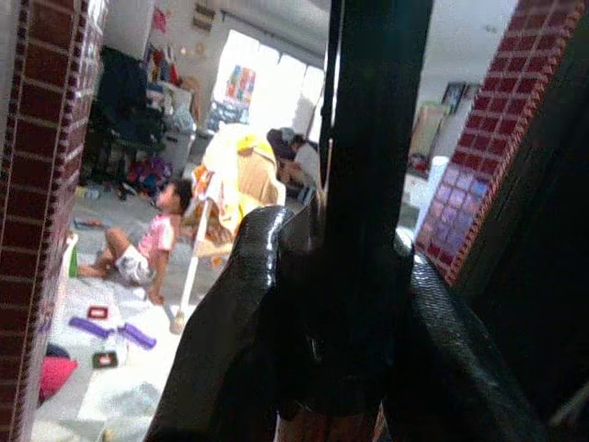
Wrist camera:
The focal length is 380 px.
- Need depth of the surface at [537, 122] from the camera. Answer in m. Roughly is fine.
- About 0.84 metres.
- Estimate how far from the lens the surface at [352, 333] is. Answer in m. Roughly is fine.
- About 0.06 metres.
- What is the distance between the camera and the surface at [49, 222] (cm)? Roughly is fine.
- About 59 centimetres.
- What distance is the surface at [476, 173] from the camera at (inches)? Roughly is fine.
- About 37 inches.
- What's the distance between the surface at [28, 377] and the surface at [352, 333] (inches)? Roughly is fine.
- About 32 inches.
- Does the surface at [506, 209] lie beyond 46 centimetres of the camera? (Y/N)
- Y.
